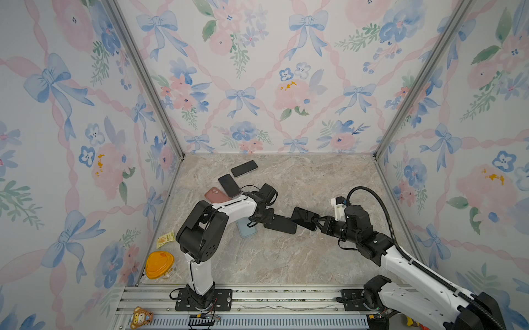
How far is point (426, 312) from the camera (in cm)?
51.4
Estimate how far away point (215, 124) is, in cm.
110.5
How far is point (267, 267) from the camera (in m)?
0.83
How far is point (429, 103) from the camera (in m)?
0.88
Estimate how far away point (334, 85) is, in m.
0.95
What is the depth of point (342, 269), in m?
0.83
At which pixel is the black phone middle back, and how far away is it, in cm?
(231, 188), 108.6 cm
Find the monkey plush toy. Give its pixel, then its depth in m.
(140, 318), 0.693 m
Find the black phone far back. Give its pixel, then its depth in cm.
(240, 170), 115.0 cm
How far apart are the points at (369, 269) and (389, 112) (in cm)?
76.8
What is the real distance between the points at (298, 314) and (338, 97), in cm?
94.2
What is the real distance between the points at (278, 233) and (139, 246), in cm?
59.2
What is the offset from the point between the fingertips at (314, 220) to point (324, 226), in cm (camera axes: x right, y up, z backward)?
1.6, -0.2, 9.3
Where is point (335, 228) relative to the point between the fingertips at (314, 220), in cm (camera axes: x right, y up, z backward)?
5.1, -0.6, 10.6
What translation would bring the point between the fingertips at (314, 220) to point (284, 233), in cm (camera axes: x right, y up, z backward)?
-10.9, -8.1, -11.1
